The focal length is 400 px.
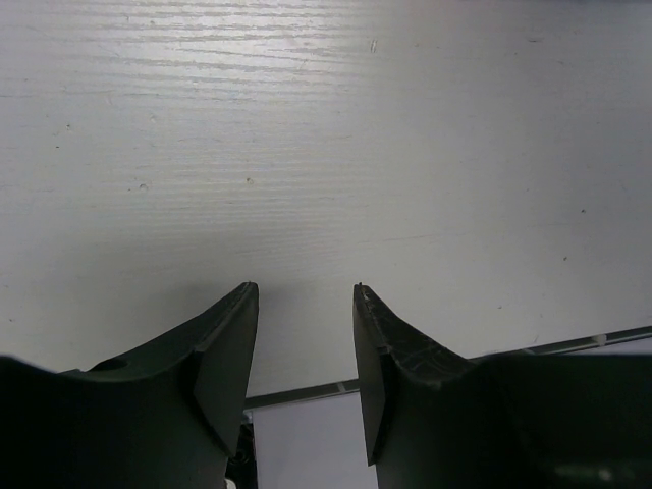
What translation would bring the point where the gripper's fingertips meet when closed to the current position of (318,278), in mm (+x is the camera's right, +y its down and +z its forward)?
(5, 1, 92)

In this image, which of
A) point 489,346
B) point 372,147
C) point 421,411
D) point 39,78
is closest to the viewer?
point 421,411

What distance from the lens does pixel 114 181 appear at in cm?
20.0

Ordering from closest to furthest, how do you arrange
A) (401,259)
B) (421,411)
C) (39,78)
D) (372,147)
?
1. (421,411)
2. (39,78)
3. (372,147)
4. (401,259)

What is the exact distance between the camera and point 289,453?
0.27 meters

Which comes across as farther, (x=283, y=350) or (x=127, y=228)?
(x=283, y=350)

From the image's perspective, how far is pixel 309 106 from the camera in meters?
0.21

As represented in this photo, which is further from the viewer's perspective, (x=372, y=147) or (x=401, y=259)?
(x=401, y=259)

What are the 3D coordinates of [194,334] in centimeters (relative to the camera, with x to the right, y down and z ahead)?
(-3.0, 2.1, 9.5)

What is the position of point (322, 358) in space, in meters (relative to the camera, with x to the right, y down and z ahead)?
(0.003, 0.070, 0.256)

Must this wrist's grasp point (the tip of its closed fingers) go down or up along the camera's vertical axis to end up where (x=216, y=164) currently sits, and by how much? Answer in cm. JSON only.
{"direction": "up", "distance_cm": 6.1}

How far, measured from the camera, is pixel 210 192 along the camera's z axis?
0.700 ft

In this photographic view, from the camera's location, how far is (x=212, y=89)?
20.1cm

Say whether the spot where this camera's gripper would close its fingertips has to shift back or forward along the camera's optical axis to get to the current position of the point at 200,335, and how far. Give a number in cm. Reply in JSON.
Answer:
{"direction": "back", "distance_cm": 5.5}

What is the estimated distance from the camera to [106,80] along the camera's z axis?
18.9cm

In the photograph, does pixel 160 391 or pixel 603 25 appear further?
pixel 603 25

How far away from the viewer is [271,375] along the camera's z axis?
0.25 m

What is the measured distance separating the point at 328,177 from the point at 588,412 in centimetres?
20.4

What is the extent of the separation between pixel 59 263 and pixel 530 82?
0.945ft

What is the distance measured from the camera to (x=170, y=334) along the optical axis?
96mm

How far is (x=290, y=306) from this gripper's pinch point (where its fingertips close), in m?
0.09

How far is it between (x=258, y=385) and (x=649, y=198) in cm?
30.9

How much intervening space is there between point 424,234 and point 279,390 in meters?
0.14

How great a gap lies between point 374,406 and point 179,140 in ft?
0.53

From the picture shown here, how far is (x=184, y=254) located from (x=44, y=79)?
103 millimetres

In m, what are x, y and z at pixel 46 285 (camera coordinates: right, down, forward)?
(-0.141, 0.019, 0.205)

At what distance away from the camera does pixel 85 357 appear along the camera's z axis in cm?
21.9
